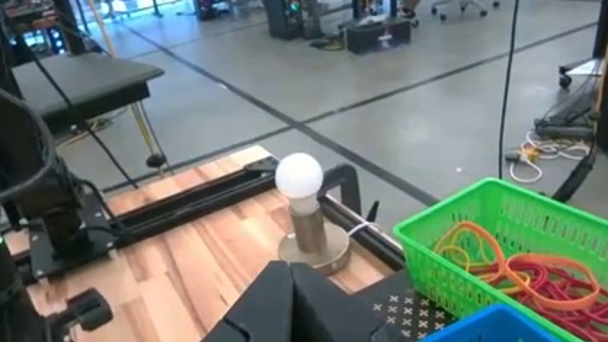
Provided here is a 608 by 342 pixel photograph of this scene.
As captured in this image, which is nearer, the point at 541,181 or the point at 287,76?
the point at 541,181

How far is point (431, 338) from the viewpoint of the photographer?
26.4 centimetres

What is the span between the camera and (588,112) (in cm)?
270.0

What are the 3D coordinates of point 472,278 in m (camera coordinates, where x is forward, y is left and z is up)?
(0.304, -0.104, -0.068)

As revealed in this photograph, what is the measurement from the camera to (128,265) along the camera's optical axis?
67.4cm

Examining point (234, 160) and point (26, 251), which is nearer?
point (26, 251)

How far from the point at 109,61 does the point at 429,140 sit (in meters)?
1.99

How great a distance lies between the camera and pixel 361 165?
2.62 meters

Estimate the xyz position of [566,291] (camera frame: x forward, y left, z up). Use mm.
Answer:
(340, -179, -84)

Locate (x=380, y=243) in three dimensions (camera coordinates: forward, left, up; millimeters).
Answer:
(634, -99, -97)

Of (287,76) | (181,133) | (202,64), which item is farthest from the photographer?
(202,64)

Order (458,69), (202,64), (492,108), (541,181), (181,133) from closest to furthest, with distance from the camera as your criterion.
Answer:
1. (541,181)
2. (492,108)
3. (181,133)
4. (458,69)
5. (202,64)

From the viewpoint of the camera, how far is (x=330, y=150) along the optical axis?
111.59 inches

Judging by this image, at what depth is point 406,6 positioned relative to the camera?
478.9 centimetres

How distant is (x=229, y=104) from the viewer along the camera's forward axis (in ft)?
12.46

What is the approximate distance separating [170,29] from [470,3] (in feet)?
11.37

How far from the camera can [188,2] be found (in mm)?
5966

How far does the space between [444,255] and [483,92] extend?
10.471 ft

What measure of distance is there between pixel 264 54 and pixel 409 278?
4.78m

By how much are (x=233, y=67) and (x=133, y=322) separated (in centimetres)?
430.8

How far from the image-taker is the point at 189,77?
4562mm

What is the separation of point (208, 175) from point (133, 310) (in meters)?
0.35

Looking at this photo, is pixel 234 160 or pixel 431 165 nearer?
pixel 234 160
